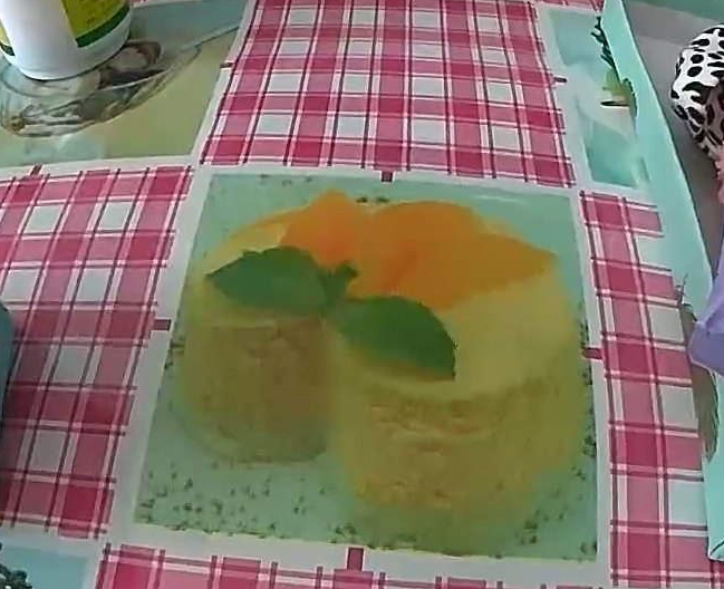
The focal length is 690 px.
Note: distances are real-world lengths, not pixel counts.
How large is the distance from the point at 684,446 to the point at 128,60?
0.823ft

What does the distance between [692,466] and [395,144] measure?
136 mm

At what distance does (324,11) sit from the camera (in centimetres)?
28.2

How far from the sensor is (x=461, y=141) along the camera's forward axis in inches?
8.98

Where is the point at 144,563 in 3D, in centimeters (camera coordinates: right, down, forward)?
(-5.1, 6.2, 14.6)

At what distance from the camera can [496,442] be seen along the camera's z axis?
16.4 cm

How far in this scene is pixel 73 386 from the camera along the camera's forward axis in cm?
17.4

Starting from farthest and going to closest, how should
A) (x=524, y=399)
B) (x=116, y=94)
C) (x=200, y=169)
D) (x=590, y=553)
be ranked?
(x=116, y=94), (x=200, y=169), (x=524, y=399), (x=590, y=553)

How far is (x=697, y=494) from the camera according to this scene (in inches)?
6.11

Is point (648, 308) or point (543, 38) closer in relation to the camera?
point (648, 308)

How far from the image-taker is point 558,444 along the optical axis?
163mm

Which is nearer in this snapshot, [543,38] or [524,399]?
[524,399]

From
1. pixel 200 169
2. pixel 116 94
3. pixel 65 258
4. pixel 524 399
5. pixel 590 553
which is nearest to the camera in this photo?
pixel 590 553

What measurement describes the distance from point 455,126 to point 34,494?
0.579ft

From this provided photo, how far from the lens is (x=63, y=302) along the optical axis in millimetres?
190

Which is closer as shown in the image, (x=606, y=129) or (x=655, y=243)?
(x=655, y=243)

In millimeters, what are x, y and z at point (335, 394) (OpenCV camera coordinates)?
(-7, 25, 172)

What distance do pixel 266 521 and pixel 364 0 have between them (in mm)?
230

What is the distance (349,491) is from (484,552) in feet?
0.115

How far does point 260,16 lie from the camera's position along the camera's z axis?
0.282m

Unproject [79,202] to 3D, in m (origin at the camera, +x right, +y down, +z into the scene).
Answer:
(-0.092, -0.034, 0.214)

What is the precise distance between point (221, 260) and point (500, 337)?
0.082 metres

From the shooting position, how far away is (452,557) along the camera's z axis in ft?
0.485
